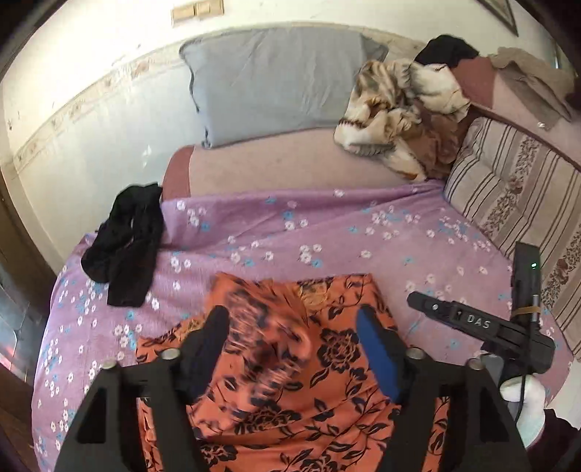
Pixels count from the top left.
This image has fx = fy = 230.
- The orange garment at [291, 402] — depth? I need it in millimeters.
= 229
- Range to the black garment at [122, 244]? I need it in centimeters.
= 46.7
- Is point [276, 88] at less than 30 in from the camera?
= Yes
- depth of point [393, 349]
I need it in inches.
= 3.1
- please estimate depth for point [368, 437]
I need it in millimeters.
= 187
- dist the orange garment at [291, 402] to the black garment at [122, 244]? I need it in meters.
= 0.535
